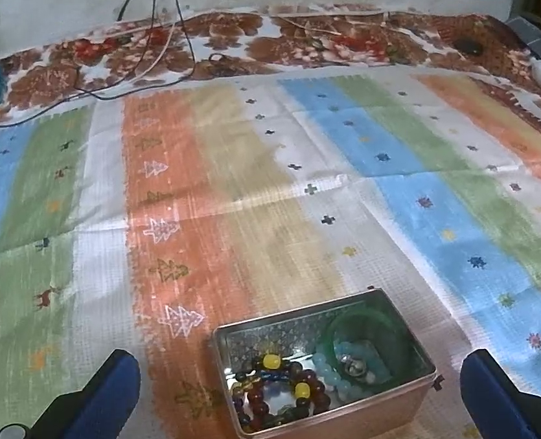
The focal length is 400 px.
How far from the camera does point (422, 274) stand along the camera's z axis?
0.397 meters

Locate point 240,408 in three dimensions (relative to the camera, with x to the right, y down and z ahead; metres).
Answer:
(-0.025, 0.144, 0.281)

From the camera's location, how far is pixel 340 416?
0.726 ft

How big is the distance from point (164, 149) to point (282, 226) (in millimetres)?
242

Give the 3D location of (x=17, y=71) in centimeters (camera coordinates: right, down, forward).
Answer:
(-64.9, -38.4, 81.7)

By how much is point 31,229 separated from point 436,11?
1.316m

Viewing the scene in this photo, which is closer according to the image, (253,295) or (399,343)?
(399,343)

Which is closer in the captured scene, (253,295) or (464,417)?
(464,417)

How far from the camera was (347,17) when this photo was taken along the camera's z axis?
3.421 ft

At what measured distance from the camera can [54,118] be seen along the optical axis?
673 millimetres

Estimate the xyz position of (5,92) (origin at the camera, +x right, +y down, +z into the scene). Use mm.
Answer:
(-638, -312, 767)

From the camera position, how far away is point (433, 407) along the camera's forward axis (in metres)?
0.276

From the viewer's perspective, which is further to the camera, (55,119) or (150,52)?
(150,52)

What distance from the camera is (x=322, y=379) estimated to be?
0.306 m

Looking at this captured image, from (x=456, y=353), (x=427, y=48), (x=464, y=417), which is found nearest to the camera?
(x=464, y=417)

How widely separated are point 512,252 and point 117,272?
461mm

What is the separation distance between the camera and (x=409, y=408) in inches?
9.88

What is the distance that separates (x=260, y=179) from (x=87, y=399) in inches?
17.74

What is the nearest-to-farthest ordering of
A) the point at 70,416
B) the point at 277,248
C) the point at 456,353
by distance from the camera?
the point at 70,416
the point at 456,353
the point at 277,248

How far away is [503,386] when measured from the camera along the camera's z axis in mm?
81

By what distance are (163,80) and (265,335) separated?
2.189 feet

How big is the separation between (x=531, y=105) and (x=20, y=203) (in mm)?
1111

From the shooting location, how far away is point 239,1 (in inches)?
39.73
